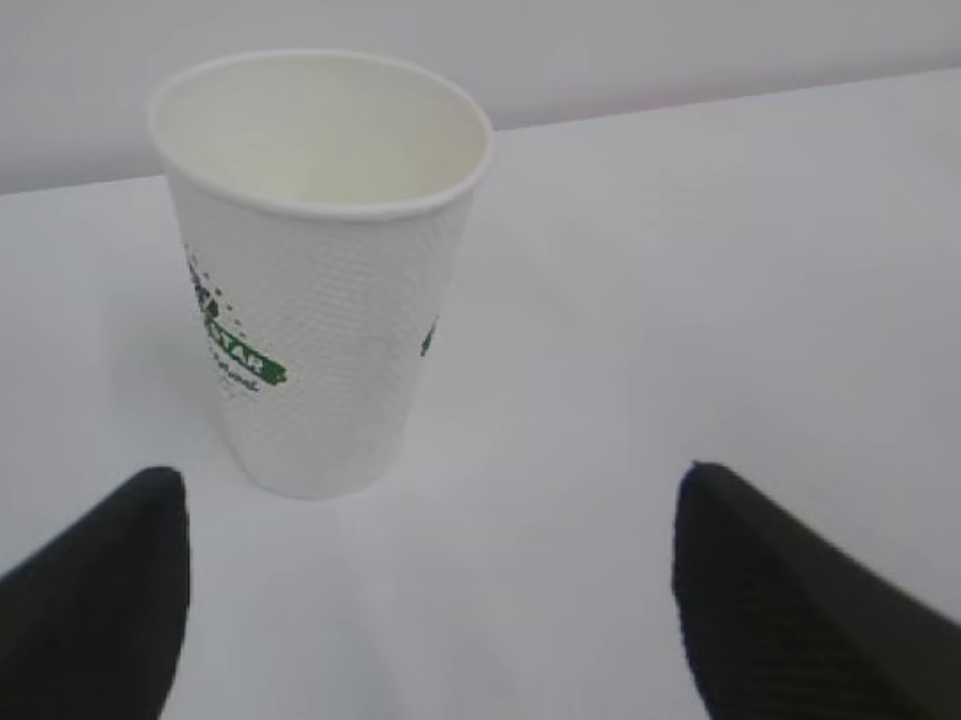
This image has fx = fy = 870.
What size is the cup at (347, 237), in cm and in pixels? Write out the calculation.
True size ≈ 12.1 cm
Endpoints: (300, 50), (400, 440)
Apparent size = √((400 − 300)² + (440 − 50)²) = 403 px
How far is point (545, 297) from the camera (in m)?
0.358
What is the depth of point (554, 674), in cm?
23.1
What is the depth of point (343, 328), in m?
0.216
